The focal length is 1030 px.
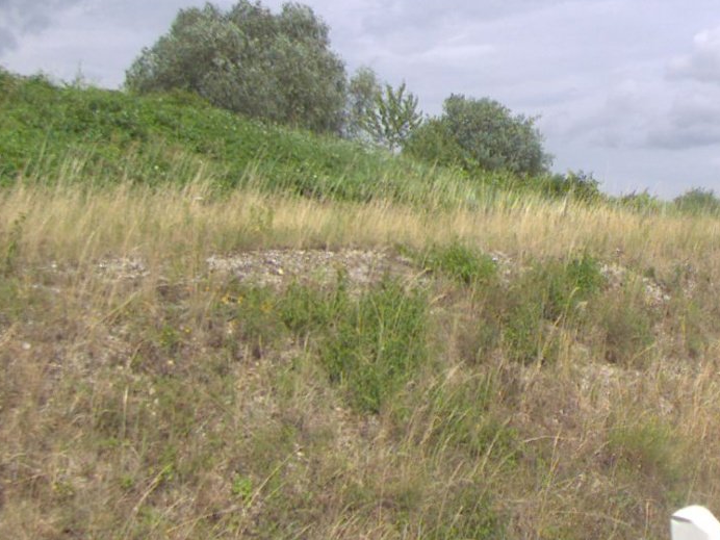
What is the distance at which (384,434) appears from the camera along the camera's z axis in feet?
21.8

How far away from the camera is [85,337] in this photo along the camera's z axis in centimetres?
675

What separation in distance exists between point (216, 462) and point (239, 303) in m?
1.66

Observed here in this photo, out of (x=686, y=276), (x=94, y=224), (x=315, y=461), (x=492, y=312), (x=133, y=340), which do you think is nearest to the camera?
(x=315, y=461)

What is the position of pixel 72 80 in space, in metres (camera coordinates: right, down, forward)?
(-6.62, -4.23, 25.07)

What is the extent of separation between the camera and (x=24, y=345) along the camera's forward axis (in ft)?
21.1

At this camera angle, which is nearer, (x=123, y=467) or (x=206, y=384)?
(x=123, y=467)

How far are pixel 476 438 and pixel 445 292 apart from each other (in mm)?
2080

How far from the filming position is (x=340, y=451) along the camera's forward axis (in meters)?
6.36

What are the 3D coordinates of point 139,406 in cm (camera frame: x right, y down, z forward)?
(-128, 78, 624)

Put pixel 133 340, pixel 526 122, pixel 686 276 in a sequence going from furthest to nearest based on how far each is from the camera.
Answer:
1. pixel 526 122
2. pixel 686 276
3. pixel 133 340

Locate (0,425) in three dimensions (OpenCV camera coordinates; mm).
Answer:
(-1941, 818, 5838)

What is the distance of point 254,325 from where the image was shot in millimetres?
7318

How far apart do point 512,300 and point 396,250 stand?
4.05 ft

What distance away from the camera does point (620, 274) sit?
11.0 meters

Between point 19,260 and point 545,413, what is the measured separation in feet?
12.9

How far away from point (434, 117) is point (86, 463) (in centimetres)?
6166

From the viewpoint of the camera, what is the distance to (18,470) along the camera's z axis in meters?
5.56

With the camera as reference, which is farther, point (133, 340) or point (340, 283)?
point (340, 283)

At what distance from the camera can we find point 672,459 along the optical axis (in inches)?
300

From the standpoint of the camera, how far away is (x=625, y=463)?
7.53m

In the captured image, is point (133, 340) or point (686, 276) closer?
point (133, 340)

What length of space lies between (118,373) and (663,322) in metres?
5.71
